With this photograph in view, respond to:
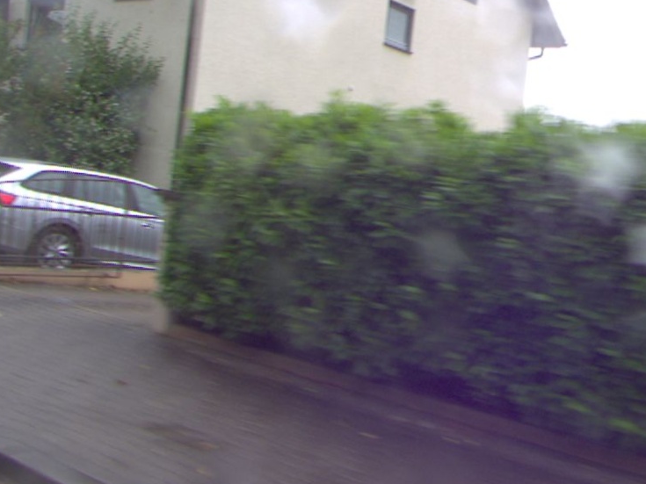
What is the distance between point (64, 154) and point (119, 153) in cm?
138

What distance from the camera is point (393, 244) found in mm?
5924

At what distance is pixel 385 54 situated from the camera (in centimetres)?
1998

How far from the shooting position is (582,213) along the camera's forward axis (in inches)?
197

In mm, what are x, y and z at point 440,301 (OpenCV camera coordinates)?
(785, 389, 5803)

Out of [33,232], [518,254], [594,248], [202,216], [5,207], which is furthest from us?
[33,232]

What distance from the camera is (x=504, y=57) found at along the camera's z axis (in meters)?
23.4

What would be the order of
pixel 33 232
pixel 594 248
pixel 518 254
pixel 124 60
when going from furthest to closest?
pixel 124 60
pixel 33 232
pixel 518 254
pixel 594 248

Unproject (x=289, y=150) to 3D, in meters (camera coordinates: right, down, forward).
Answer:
(-0.24, -0.69, 7.07)

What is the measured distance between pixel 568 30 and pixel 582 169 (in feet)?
2.72

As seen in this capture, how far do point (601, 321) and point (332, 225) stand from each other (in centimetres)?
226

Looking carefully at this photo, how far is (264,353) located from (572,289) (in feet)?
9.82

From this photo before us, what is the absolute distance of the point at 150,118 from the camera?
57.4 ft

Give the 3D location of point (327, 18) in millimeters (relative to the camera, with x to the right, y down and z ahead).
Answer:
(141, -4510, 18638)

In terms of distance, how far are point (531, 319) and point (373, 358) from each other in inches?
51.7

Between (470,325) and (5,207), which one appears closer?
(470,325)

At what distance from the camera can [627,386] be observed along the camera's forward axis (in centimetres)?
484

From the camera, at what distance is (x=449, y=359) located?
223 inches

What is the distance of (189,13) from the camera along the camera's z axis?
1690 centimetres

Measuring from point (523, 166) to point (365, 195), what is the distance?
1.25 metres

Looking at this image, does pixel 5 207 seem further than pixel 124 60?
No

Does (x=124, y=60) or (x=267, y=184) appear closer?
(x=267, y=184)

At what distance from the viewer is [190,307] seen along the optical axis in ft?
25.2
